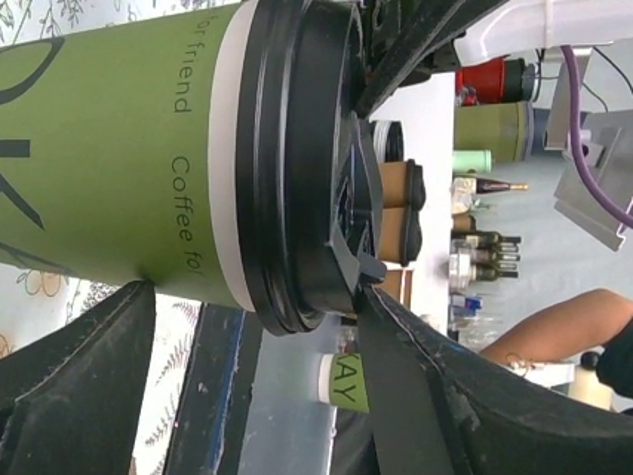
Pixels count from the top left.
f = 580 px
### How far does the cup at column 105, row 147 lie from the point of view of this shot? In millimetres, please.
126 mm from the camera.

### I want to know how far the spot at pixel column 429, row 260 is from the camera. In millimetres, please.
It's 2523 mm away.

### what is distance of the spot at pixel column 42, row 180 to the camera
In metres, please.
0.134 m, roughly.

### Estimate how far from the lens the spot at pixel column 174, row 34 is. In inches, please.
Its depth is about 4.9 in.

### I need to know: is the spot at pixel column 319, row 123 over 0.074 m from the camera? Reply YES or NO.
YES

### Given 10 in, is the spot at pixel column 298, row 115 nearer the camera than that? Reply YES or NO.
YES

